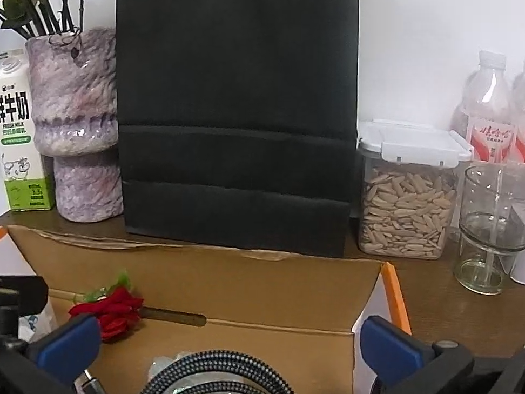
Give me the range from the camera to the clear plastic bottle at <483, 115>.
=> Around 0.362 meters
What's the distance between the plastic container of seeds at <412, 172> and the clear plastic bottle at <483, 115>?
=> Around 0.118 meters
